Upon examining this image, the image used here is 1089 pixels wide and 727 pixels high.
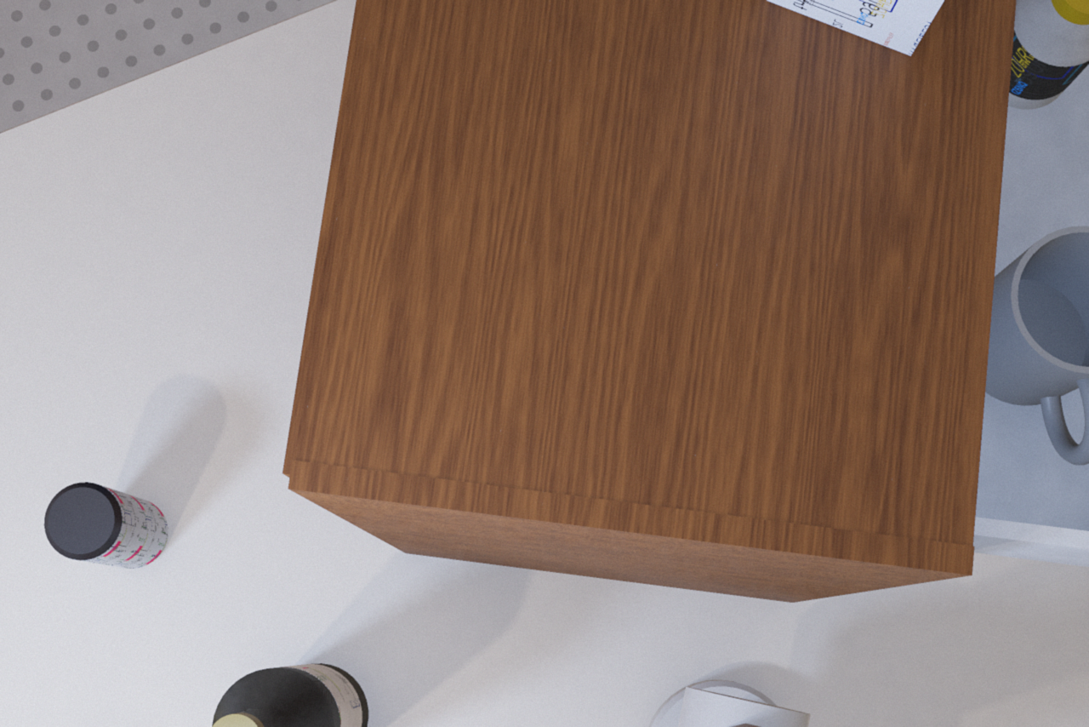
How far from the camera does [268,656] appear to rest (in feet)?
3.828

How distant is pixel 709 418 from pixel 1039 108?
29.0cm

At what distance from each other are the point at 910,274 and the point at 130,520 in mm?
612

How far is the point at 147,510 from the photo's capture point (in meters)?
1.135

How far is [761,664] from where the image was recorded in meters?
1.162

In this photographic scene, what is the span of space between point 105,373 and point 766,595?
0.530 metres

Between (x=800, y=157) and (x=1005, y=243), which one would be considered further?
(x=1005, y=243)

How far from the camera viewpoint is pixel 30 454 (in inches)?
47.05

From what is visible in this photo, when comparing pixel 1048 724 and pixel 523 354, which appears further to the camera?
pixel 1048 724

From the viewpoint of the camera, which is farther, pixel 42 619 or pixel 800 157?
pixel 42 619

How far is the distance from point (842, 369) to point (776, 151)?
0.102 metres

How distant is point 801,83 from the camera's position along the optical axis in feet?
2.292

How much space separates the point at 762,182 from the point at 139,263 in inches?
26.42

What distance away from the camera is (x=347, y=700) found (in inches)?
41.93

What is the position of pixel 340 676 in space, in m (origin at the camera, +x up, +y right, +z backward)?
(-0.223, -0.145, -1.112)

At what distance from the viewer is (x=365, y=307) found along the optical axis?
683 millimetres

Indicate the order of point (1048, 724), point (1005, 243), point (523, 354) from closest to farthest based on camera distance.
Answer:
point (523, 354), point (1005, 243), point (1048, 724)

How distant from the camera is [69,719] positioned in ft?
3.807

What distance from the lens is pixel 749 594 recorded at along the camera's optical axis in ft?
3.683

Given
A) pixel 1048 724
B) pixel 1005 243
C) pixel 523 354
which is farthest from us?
pixel 1048 724

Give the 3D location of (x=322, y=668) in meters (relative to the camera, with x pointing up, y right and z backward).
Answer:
(-0.213, -0.155, -1.090)

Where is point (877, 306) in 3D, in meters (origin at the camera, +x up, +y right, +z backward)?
(0.025, 0.145, -0.681)

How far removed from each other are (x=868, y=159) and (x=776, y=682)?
571 millimetres
